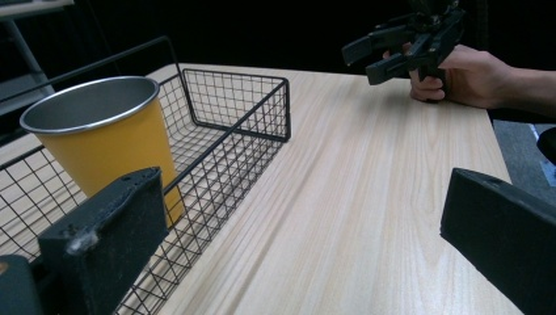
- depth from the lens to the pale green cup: Not in this picture
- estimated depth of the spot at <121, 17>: 50.1 inches
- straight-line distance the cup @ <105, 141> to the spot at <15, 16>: 63.5 inches
